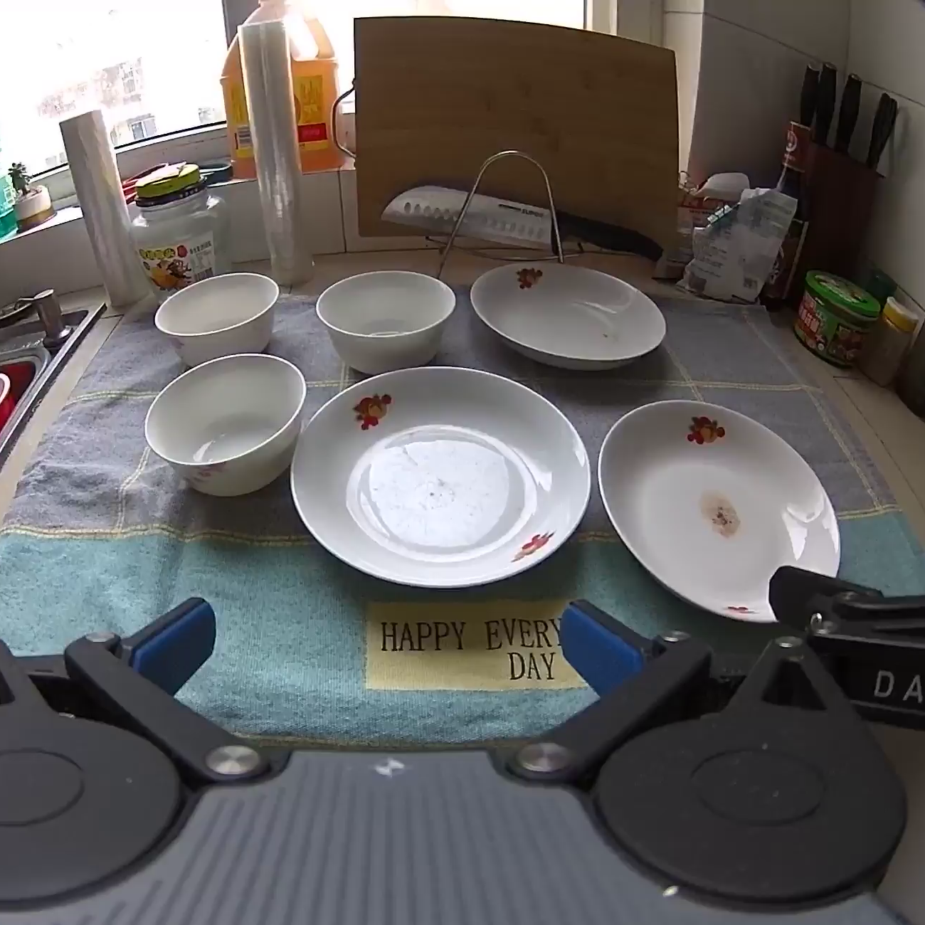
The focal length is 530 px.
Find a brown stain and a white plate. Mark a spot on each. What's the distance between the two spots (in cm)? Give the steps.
Brown stain: pixel (716, 509), depth: about 31.3 cm
White plate: pixel (432, 477), depth: about 34.4 cm
Offset across the image: about 19.6 cm
Depth offset = 34.4 - 31.3 = 3.1 cm
Distance = sqrt(offset across the image^2 + depth offset^2) = sqrt(19.6^2 + 3.1^2) = 19.8 cm
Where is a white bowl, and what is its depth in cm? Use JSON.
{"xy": [226, 422], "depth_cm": 37.2}
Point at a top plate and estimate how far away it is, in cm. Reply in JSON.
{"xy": [563, 316], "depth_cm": 48.0}
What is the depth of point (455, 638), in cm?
27.3
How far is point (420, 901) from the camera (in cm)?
3.7
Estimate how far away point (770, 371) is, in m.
0.43
